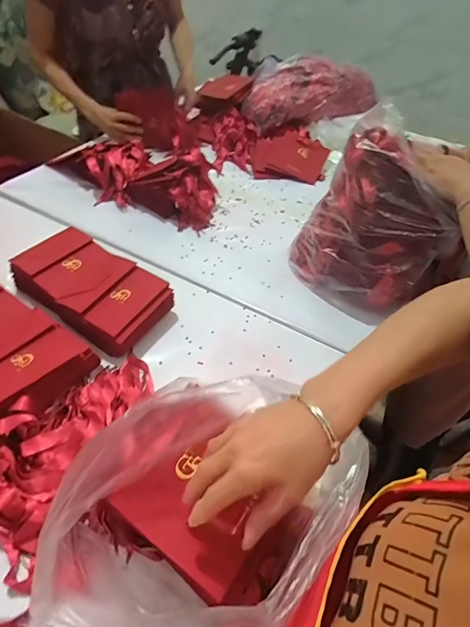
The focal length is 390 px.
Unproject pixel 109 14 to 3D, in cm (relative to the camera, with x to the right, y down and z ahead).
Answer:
(-33.3, -79.6, 103.6)

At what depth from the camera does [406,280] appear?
0.677 m

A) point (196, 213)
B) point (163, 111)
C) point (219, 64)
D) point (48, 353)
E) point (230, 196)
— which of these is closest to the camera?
point (48, 353)

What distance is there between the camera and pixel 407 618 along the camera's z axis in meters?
0.185

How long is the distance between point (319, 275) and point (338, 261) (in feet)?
0.172

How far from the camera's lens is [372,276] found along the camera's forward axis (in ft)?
2.284

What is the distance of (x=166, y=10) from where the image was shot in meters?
1.124

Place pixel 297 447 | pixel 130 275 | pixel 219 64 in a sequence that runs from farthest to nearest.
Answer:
1. pixel 219 64
2. pixel 130 275
3. pixel 297 447

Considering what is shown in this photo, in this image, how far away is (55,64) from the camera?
1101 mm

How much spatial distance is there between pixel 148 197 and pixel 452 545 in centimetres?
89.6

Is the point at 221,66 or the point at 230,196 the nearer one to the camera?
the point at 230,196

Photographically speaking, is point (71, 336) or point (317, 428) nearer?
point (317, 428)

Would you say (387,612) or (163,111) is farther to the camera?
(163,111)

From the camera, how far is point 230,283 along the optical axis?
79.1cm

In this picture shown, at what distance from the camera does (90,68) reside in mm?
1160

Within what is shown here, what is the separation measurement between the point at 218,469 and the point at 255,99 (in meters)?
1.170

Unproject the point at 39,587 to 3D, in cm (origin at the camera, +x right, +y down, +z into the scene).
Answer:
(-15.5, 21.8, 30.9)

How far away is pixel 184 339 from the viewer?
0.702 meters

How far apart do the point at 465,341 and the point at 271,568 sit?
0.285 metres

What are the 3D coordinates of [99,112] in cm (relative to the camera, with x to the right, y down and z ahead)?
(-37.6, -55.5, 107.6)

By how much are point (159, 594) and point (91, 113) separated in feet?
3.679

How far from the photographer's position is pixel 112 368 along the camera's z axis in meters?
0.643

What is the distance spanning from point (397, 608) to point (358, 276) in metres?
0.578
